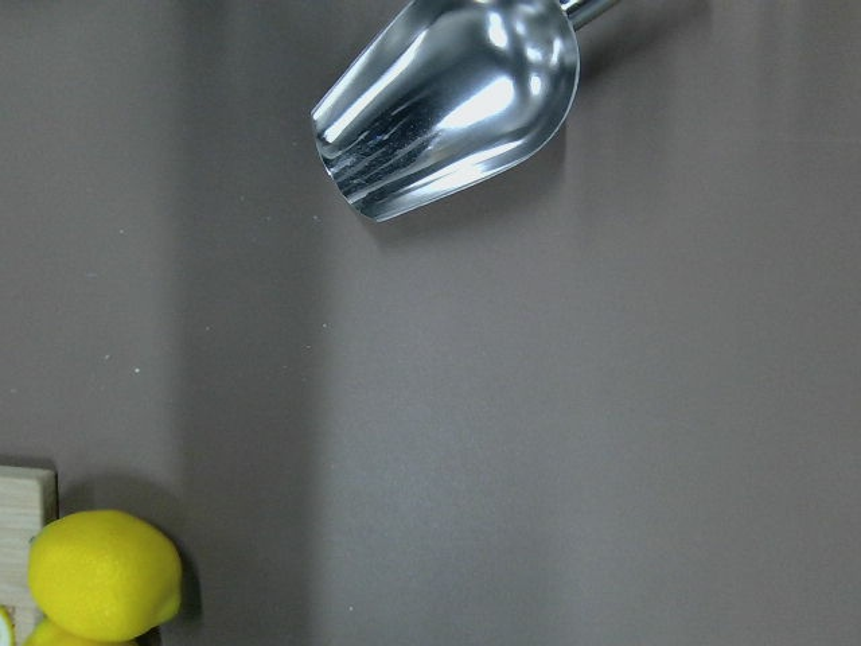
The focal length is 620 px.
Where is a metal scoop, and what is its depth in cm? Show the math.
Position in the image: (464, 86)
Edge pixels: (317, 146), (575, 35)
Size in pixels = √((575 - 317)² + (146 - 35)²) = 281 px
True size ≈ 14.5 cm
Depth = focal length · true size / size in pixels = 620 · 14.5 / 281 = 32.0 cm
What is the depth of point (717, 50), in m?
0.34
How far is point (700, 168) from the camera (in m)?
0.35
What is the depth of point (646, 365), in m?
0.37
